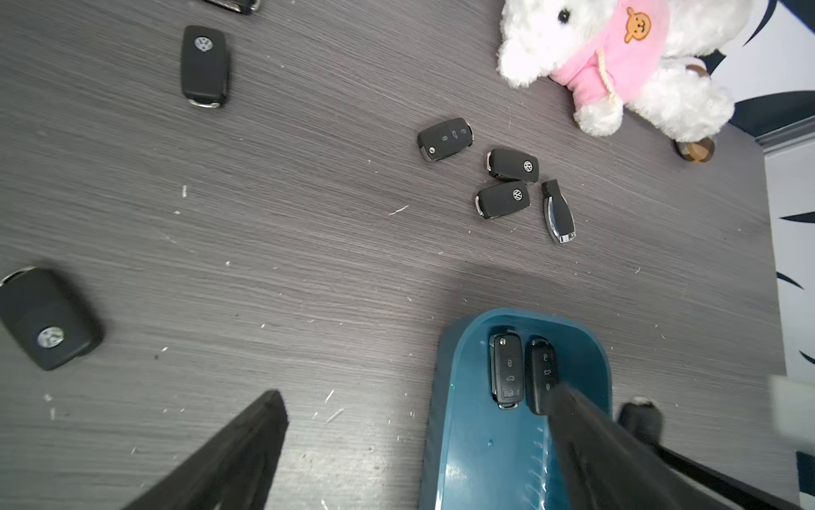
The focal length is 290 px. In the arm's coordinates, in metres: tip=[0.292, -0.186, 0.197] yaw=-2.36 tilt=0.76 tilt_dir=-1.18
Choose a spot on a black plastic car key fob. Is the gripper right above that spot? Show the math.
Black plastic car key fob: at (510, 165)
Spot straight below the gripper: (348, 349)
Gap right in the image ≈ 0.178 m
Gap up in the image ≈ 0.189 m
Image right, in the arm's axes = (cos(yaw), sin(yaw)) = (cos(-2.36), sin(-2.36)) = (-0.710, -0.704)
Image up, in the arm's axes = (-sin(yaw), cos(yaw)) = (0.704, -0.710)
Move = gap right × image right + gap up × image up = 0.178 × (-0.710, -0.704) + 0.189 × (0.704, -0.710) = (0.007, -0.260) m
New position = tip + move = (0.292, -0.186) + (0.007, -0.260) = (0.299, -0.446) m
Distance to move = √(0.007² + (-0.260)²) = 0.260 m
Lined up (within 0.02 m)? 0.260 ≥ 0.02, so no
